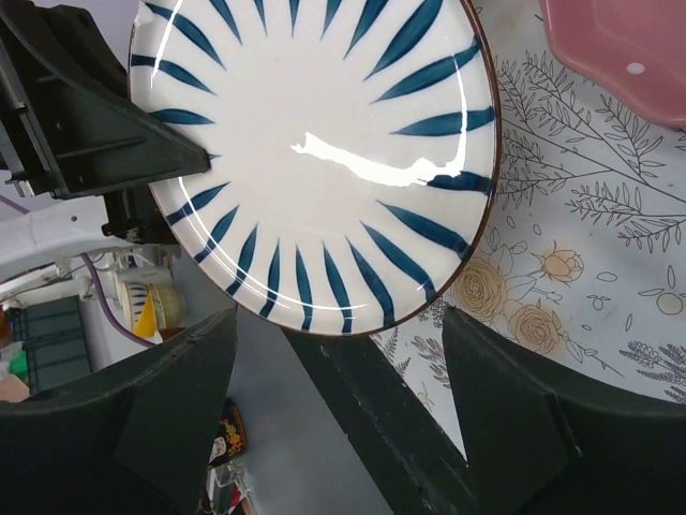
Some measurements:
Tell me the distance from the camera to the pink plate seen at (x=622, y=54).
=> Its depth is about 6.3 inches.
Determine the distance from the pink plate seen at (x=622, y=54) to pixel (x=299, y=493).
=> Straight line: 22.1 inches.
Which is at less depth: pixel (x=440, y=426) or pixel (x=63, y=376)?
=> Pixel (x=440, y=426), it seems.
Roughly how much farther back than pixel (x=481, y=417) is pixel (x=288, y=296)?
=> Depth difference is 4.9 inches.
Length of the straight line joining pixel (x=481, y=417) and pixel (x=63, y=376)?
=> About 109.7 inches apart.
